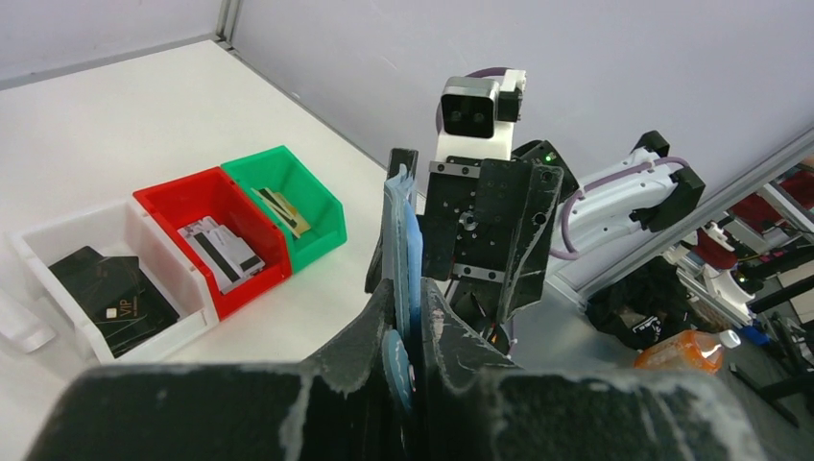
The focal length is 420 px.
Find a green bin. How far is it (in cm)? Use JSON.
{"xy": [273, 170], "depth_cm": 66.6}
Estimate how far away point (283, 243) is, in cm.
55.9
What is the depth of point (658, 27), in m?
0.654
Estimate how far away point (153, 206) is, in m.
0.490
